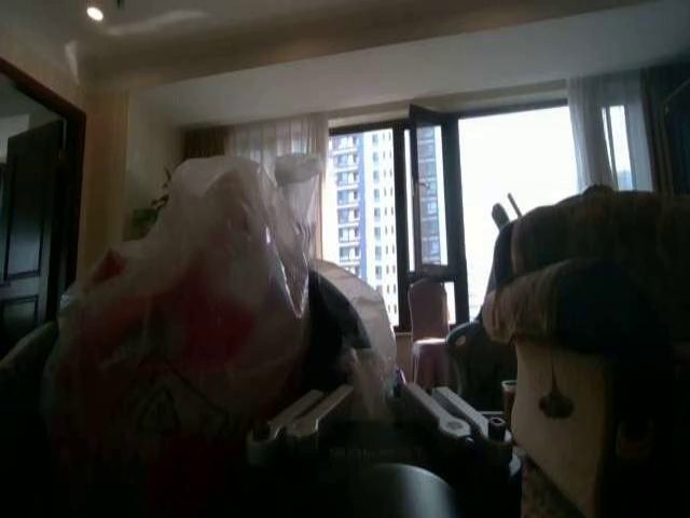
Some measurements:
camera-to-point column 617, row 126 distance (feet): 11.2
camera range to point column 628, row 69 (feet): 10.8
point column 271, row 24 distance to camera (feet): 9.5
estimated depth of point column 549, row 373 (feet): 4.4
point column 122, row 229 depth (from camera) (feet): 10.1
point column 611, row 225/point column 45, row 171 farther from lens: point column 45, row 171
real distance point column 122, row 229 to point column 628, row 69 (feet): 15.8
